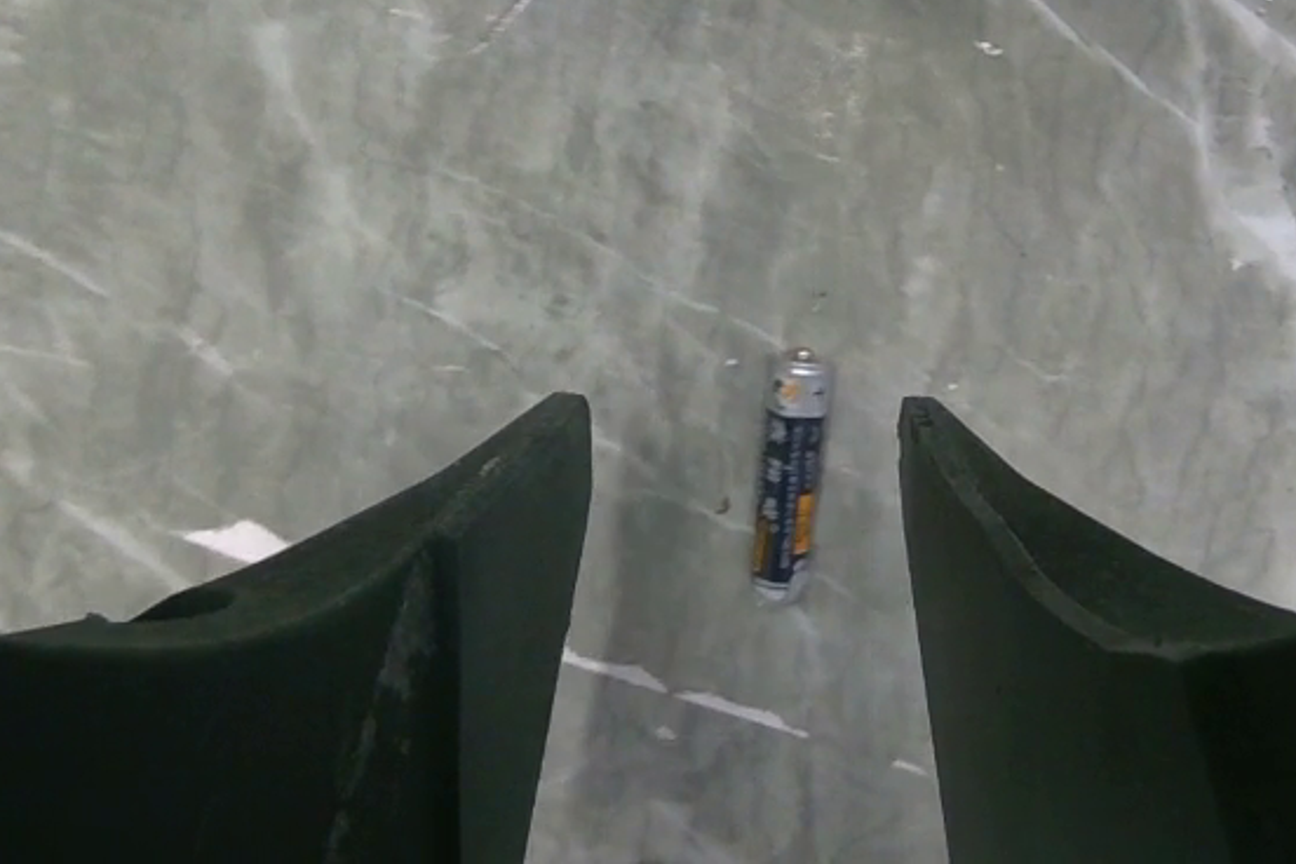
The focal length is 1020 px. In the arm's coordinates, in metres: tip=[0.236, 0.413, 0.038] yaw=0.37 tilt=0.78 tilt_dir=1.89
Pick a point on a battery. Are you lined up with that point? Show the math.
Battery: pixel (804, 376)
Where the gripper would land if it went straight down: (737, 389)
Gap right in the picture ≈ 0.011 m
Gap up in the picture ≈ 0.004 m
Picture right, in the arm's axes = (cos(yaw), sin(yaw)) = (cos(0.37), sin(0.37)) = (0.932, 0.362)
Picture up, in the arm's axes = (-sin(yaw), cos(yaw)) = (-0.362, 0.932)
Move = gap right * picture right + gap up * picture up = 0.011 * (0.932, 0.362) + 0.004 * (-0.362, 0.932) = (0.009, 0.008) m
Target = tip + move = (0.236, 0.413) + (0.009, 0.008) = (0.245, 0.421) m
Length of the move = sqrt(0.009^2 + 0.008^2) = 0.012 m
Lined up (within 0.02 m)? 0.012 < 0.02, so yes
